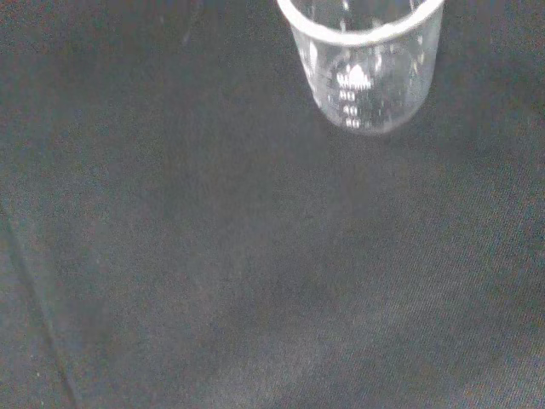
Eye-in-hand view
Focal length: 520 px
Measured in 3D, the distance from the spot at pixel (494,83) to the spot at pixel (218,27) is 5.3 inches.
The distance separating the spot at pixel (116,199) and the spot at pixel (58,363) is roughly 3.1 inches.
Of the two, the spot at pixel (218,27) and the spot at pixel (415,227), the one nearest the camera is the spot at pixel (415,227).
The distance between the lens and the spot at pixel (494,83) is 8.9 inches.
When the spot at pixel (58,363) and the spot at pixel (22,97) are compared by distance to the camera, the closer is the spot at pixel (58,363).
